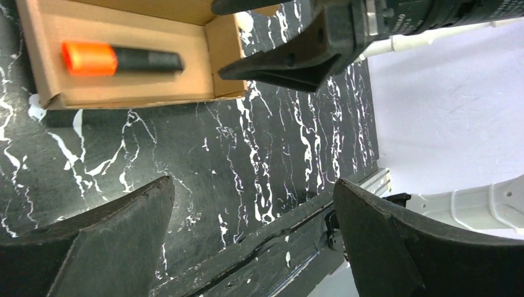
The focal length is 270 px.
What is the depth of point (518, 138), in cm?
59.5
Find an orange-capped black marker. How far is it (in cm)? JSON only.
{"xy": [93, 59], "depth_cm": 21.1}
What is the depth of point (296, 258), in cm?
44.7
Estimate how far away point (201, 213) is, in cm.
30.9
